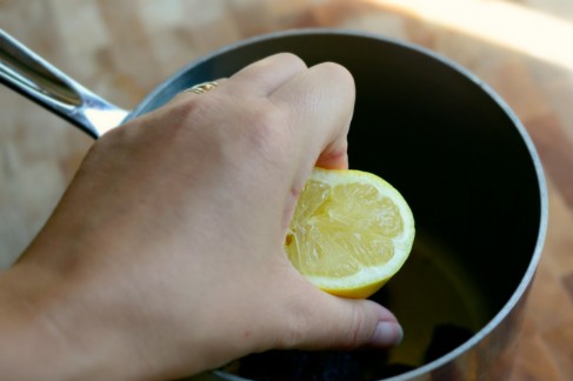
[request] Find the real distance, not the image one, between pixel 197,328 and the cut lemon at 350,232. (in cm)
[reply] Approx. 12.0 cm
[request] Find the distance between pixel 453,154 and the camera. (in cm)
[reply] Approx. 62.9 cm
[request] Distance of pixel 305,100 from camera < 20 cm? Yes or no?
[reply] No
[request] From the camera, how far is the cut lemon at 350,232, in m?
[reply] Approx. 0.551 m
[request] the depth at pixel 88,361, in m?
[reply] Approx. 0.437 m
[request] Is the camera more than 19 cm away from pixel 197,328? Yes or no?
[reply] Yes
